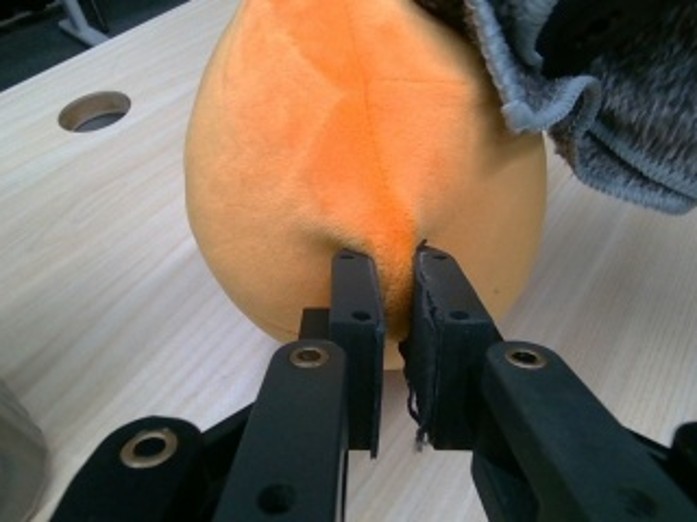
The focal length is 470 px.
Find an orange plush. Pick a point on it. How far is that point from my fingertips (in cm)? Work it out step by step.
Where the fingertips would meet: pixel (388, 292), depth ≈ 11.4 cm
Orange plush: pixel (353, 151), depth ≈ 9.5 cm
Ahead = object depth − fingertip depth = 9.5 − 11.4 = -1.9 cm
Right of the fingertips ≈ -0.9 cm
Down from the fingertips ≈ -3.0 cm
Distance = √(ahead² + right² + down²) = √((-1.9)² + (-0.9)² + (-3.0)²) = 3.7 cm
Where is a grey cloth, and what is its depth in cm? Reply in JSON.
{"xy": [667, 125], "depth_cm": 13.2}
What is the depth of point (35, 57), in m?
1.73
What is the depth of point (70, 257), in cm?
24.4
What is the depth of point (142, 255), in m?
0.24
